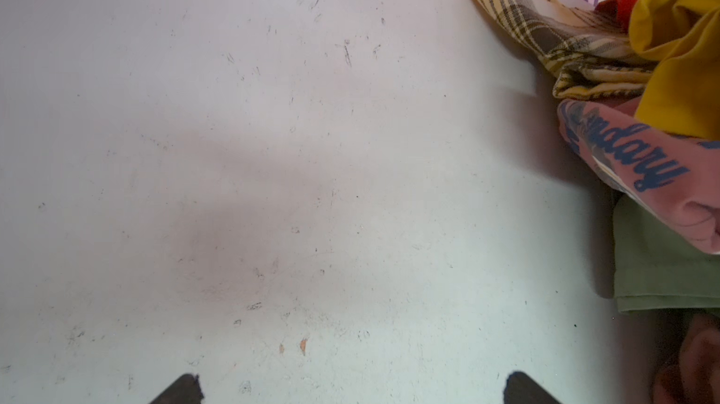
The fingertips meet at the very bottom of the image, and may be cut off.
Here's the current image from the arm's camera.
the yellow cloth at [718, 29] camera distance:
213 mm
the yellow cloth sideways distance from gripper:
right by 253 mm
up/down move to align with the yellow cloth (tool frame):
up by 98 mm
